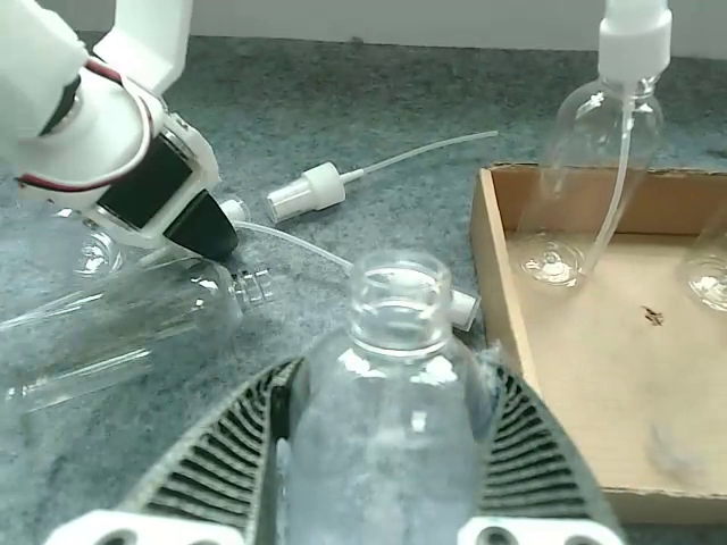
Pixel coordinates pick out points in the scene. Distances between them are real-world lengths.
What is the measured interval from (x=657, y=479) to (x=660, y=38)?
0.533 feet

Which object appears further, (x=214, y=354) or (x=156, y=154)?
(x=214, y=354)

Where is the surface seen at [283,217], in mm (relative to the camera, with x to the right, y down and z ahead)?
(-51, -31, 281)

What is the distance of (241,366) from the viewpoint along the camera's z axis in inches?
8.93

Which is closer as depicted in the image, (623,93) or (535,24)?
(623,93)

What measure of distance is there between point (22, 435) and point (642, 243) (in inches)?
12.16

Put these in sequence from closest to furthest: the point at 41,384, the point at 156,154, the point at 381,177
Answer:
the point at 156,154, the point at 41,384, the point at 381,177

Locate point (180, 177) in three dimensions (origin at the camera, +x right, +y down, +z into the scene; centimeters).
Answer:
(-7.0, -3.4, 18.2)

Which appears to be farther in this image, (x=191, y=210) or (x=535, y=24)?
(x=535, y=24)

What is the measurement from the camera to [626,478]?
19.9 cm

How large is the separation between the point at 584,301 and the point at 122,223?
0.209m

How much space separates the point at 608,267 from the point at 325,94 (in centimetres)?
22.9

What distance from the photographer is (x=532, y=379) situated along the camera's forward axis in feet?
0.590

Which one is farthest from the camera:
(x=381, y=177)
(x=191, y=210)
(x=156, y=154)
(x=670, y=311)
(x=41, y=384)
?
(x=381, y=177)

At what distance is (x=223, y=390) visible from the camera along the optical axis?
0.219m

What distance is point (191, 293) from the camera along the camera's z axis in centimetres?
25.3

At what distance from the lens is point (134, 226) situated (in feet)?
0.599

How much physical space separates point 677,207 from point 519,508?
247mm

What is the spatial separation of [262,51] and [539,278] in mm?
292

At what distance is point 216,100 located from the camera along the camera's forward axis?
14.39 inches

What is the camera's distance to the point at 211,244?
0.217 meters

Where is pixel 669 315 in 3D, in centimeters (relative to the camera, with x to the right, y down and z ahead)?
(14.3, 2.1, 25.2)

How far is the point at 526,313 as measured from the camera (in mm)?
249
